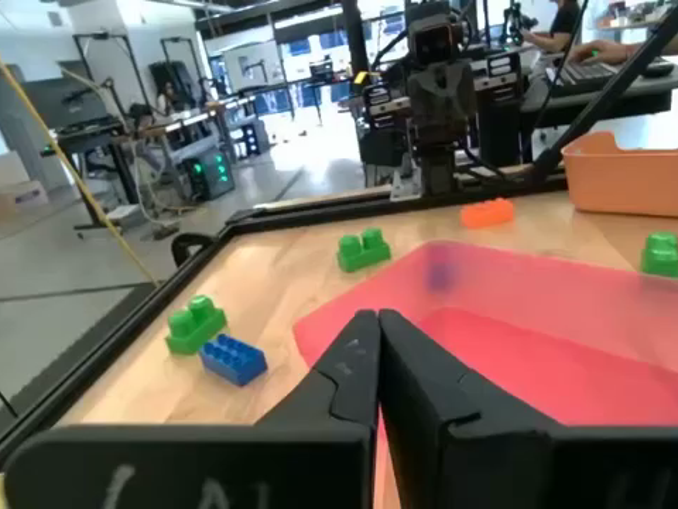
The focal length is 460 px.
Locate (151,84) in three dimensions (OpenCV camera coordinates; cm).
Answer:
(-193.0, -175.4, 469.1)

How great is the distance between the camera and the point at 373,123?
56.3 centimetres

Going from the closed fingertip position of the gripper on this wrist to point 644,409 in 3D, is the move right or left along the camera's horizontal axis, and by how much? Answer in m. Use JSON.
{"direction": "right", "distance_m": 0.186}

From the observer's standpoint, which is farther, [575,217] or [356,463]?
[575,217]

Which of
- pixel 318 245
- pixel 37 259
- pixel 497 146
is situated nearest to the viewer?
pixel 318 245

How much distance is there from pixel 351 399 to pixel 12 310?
3933 millimetres

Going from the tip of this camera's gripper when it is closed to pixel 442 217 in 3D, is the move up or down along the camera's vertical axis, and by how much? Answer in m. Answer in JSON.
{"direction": "up", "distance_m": 0.076}

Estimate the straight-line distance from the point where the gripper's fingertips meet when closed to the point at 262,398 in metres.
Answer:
0.298

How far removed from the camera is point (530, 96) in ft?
3.601

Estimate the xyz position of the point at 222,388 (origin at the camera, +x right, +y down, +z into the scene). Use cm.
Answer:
(-10.4, 11.9, 40.4)

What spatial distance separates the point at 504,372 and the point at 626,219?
328 millimetres

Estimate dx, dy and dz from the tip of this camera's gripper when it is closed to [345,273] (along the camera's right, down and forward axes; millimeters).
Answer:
(-1, 4, 469)

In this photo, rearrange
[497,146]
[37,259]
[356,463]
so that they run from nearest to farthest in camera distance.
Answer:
1. [356,463]
2. [497,146]
3. [37,259]

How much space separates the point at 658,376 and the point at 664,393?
17 millimetres

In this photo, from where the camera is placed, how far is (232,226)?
0.800 metres

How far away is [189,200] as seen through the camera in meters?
4.599

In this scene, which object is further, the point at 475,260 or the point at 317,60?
the point at 317,60

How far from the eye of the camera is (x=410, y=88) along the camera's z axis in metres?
0.534

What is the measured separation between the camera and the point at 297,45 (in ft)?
15.586

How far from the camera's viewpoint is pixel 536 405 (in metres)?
0.311

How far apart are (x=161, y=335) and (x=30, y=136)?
598.6 centimetres

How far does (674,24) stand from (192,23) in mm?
5470

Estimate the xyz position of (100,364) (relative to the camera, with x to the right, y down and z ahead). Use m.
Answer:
(-0.246, 0.113, 0.467)

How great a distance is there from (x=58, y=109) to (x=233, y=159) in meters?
1.748

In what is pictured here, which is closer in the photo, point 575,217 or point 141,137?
point 575,217

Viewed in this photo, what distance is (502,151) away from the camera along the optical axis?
3.594 ft

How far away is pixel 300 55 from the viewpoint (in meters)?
4.785
